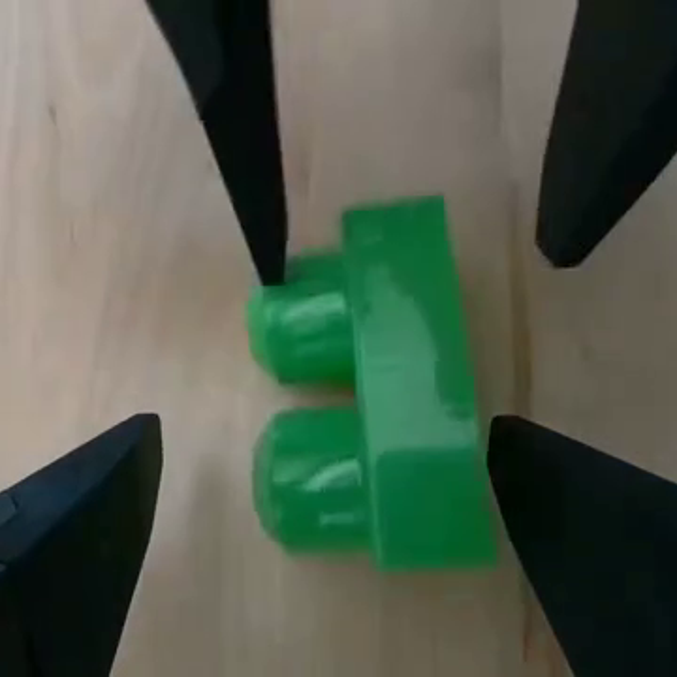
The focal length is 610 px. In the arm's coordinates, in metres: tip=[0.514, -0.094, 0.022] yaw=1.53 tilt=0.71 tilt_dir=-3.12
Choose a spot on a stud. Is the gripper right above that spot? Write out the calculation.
Stud: at (292, 330)
Where the gripper would land: (324, 451)
Gap right in the picture ≈ -0.006 m
Gap up in the picture ≈ 0.023 m
Picture right, in the arm's axes = (cos(yaw), sin(yaw)) = (cos(1.53), sin(1.53)) = (0.041, 0.999)
Picture up, in the arm's axes = (-sin(yaw), cos(yaw)) = (-0.999, 0.041)
Move = gap right × picture right + gap up × picture up = -0.006 × (0.041, 0.999) + 0.023 × (-0.999, 0.041) = (-0.023, -0.005) m
Goal = tip + move = (0.514, -0.094) + (-0.023, -0.005) = (0.491, -0.099) m
Length of the move = √((-0.023)² + (-0.005)²) = 0.024 m
Lined up (within 0.02 m)? 0.024 ≥ 0.02, so no
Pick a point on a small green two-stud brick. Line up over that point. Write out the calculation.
Small green two-stud brick: at (407, 384)
Where the gripper would land: (324, 451)
Gap right in the picture ≈ 0.013 m
Gap up in the picture ≈ 0.008 m
Picture right, in the arm's axes = (cos(yaw), sin(yaw)) = (cos(1.53), sin(1.53)) = (0.041, 0.999)
Picture up, in the arm's axes = (-sin(yaw), cos(yaw)) = (-0.999, 0.041)
Move = gap right × picture right + gap up × picture up = 0.013 × (0.041, 0.999) + 0.008 × (-0.999, 0.041) = (-0.007, 0.013) m
Goal = tip + move = (0.514, -0.094) + (-0.007, 0.013) = (0.507, -0.081) m
Length of the move = √((-0.007)² + 0.013²) = 0.015 m
Lined up already (within 0.02 m)? 0.015 < 0.02, so yes
